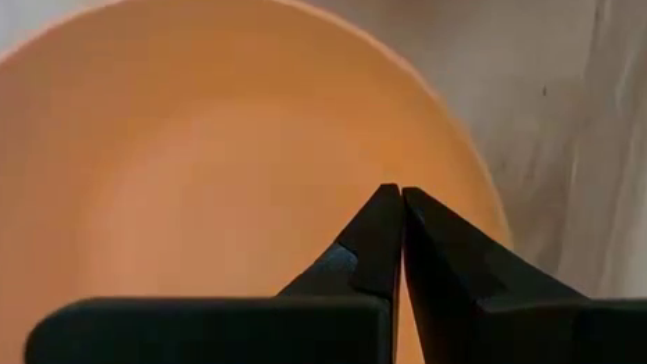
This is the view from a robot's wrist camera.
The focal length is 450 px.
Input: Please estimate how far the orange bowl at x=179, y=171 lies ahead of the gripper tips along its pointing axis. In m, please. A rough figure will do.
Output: 0.06 m
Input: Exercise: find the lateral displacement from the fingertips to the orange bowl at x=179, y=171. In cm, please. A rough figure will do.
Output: Left by 8 cm
